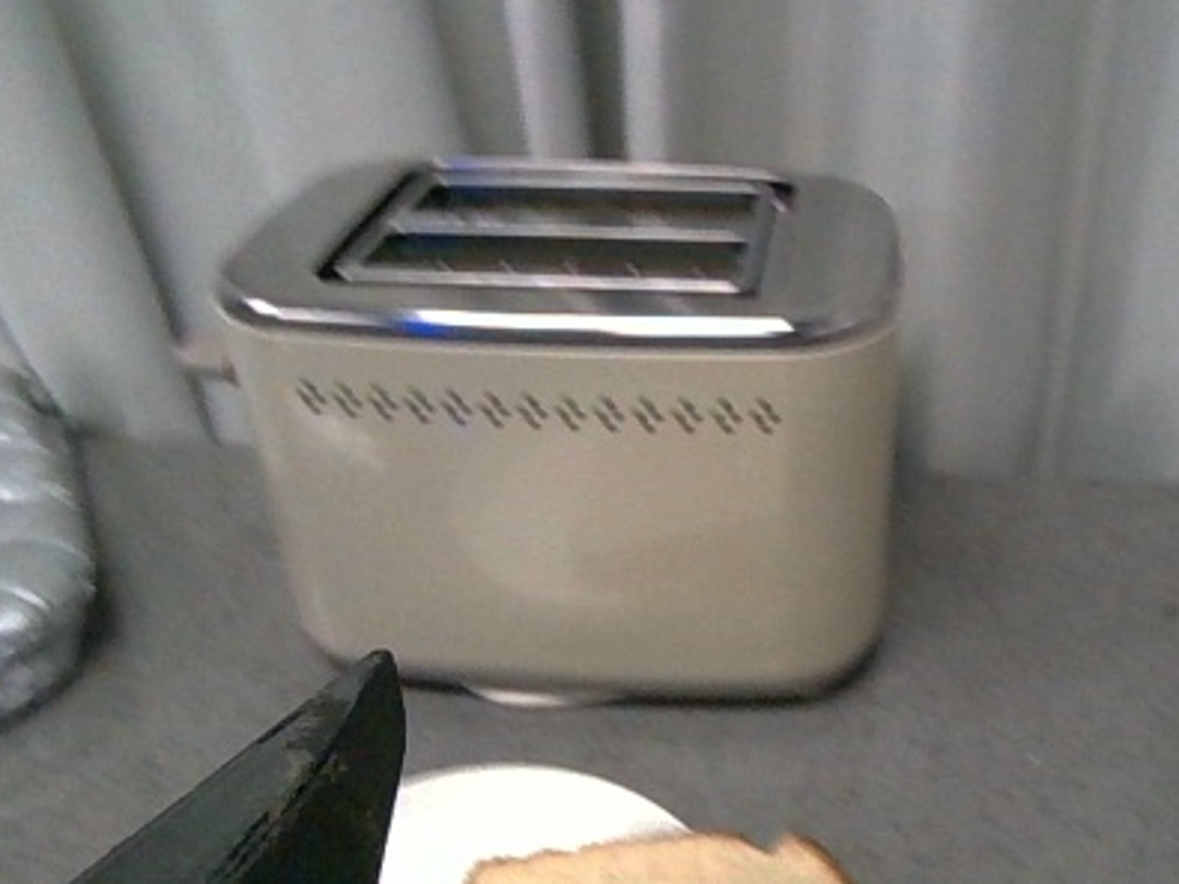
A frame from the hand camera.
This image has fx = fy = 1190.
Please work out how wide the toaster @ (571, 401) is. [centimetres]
About 23.6 cm across.
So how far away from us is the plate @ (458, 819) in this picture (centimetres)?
The camera is 43.4 cm from the plate @ (458, 819).
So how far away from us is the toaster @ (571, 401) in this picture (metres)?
Its depth is about 0.410 m.
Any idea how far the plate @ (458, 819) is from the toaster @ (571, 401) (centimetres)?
The distance is about 16.1 cm.
